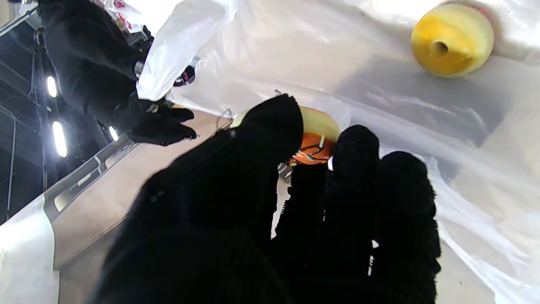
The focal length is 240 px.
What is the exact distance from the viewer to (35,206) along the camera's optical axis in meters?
0.959

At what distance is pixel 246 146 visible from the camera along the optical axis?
0.080m

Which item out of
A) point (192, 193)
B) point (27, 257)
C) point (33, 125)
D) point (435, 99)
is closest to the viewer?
point (192, 193)

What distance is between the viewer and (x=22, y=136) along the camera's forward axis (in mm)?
3522

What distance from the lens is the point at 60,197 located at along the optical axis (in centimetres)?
93.9

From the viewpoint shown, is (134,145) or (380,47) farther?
(134,145)

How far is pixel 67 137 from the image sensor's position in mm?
3974

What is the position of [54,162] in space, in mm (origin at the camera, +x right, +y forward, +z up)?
(-3407, 3766, -172)

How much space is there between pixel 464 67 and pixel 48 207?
1.296 metres

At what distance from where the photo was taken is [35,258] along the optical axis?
2.649ft

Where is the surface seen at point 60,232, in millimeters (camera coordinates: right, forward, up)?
(-746, 848, -287)

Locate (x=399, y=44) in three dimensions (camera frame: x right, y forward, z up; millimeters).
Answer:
(137, 261, 115)

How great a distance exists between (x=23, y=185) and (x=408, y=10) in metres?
4.429

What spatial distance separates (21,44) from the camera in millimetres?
4389

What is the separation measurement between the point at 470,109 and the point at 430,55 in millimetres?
64

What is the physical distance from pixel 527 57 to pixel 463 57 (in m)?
0.041

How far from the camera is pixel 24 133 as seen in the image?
3584mm

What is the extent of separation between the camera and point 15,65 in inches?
162.43

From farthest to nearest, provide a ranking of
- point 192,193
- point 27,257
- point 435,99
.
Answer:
point 27,257
point 435,99
point 192,193

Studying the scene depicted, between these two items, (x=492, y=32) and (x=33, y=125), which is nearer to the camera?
(x=492, y=32)

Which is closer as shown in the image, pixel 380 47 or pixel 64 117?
pixel 380 47

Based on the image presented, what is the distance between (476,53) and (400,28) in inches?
2.93

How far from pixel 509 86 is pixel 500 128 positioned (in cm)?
3.5
